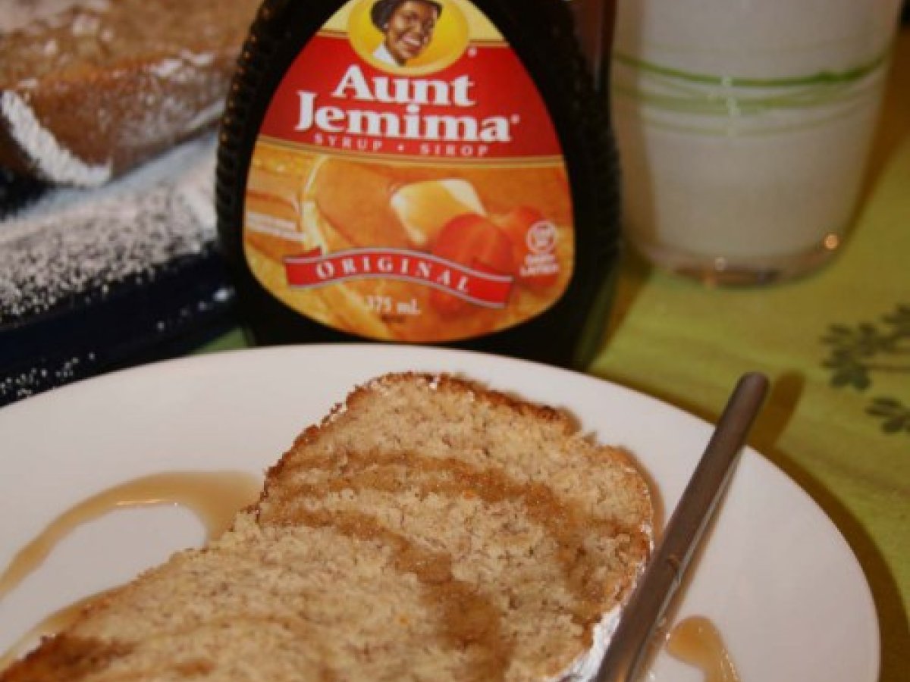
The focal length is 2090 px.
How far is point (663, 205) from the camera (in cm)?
52.3
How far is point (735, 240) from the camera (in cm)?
52.4
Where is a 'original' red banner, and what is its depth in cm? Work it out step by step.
Position in the image: (399, 270)
Edges: (283, 259), (511, 285)
Span in the image = √((511 - 283)² + (285 - 259)²) = 229 px
True span ≈ 5.1 cm
Distance = focal length × true span / span in the image = 2090 × 5.1 / 229 = 46.5 cm
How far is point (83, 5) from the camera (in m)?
0.562
